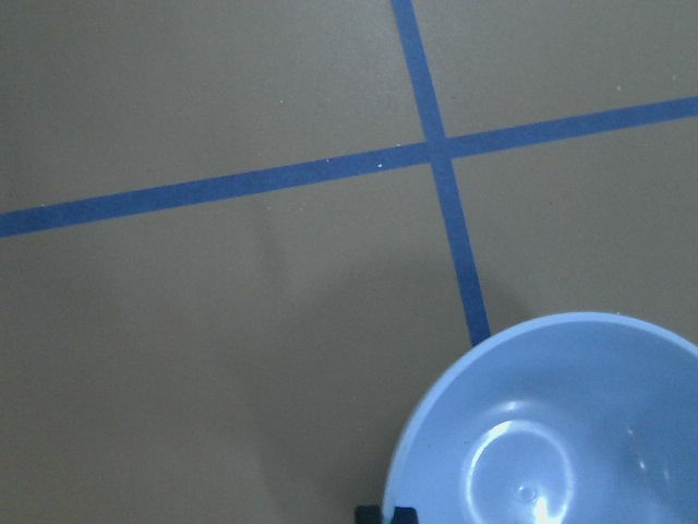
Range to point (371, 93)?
0.232 m or so.
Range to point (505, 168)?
0.238 m or so.
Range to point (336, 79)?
0.231 m or so.
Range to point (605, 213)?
0.243 m or so.
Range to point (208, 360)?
0.211 m or so.
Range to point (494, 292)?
0.231 m or so.
